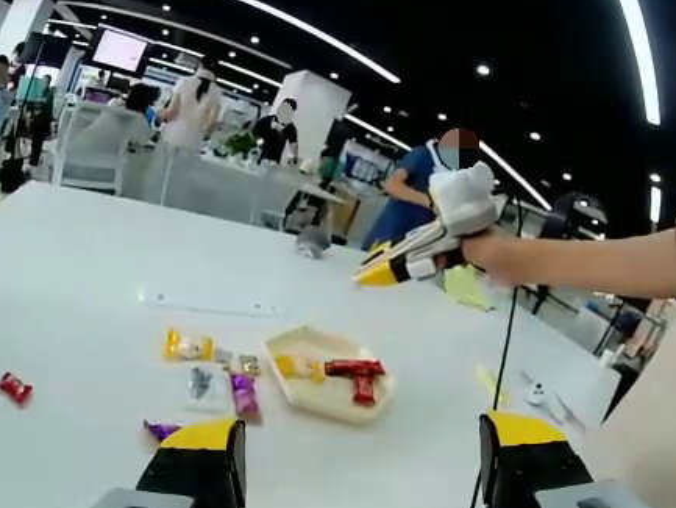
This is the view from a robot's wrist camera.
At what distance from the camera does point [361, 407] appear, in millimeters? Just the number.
448
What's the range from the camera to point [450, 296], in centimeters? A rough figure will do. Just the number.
134
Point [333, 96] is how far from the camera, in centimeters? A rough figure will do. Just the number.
518
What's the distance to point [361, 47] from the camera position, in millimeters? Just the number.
3839
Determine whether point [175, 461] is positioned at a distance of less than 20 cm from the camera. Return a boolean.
True
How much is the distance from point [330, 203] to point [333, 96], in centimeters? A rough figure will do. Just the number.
249
